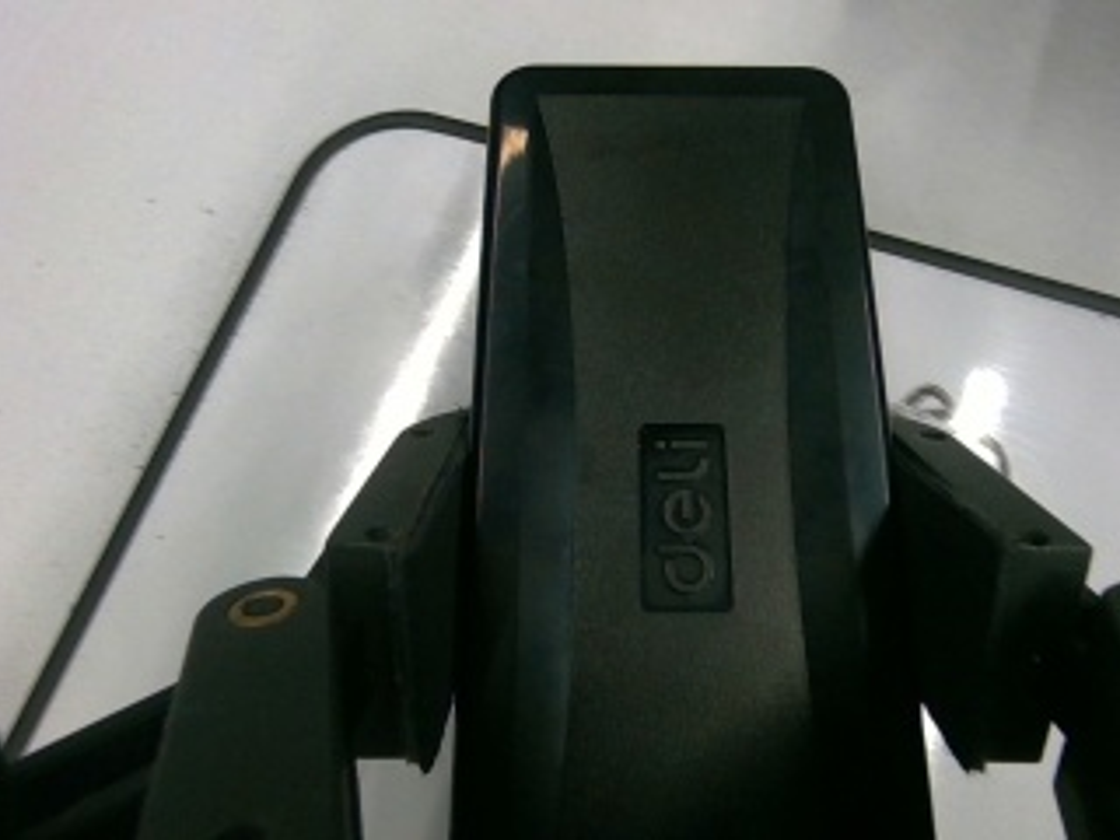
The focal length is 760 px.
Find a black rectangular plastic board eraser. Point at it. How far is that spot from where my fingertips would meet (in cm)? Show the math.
Where the fingertips would meet: at (667, 470), depth ≈ 11.4 cm
Black rectangular plastic board eraser: at (687, 698), depth ≈ 7.2 cm
Forward = object depth − fingertip depth = 7.2 − 11.4 = -4.2 cm
Right of the fingertips ≈ -0.1 cm
Down from the fingertips ≈ 1.9 cm
Total distance = √(forward² + right² + down²) = √((-4.2)² + (-0.1)² + 1.9²) = 4.6 cm
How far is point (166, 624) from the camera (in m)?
0.11
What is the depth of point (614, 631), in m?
0.07
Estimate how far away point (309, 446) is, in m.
0.12
